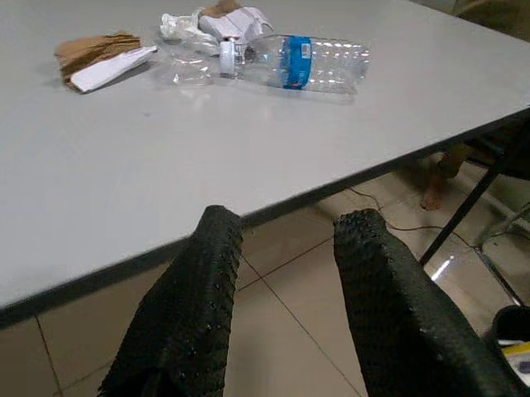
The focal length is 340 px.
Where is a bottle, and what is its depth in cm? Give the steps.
Location: (291, 62)
Opposite edges: (219, 56), (366, 68)
Apparent size = √((366 − 219)² + (68 − 56)²) = 147 px
Actual size ≈ 15.2 cm
Distance from the camera = focal length × actual size ÷ apparent size = 340 × 15.2 ÷ 147 = 35.2 cm
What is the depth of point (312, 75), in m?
0.348
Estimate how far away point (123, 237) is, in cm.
18.1
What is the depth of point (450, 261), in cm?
110.3
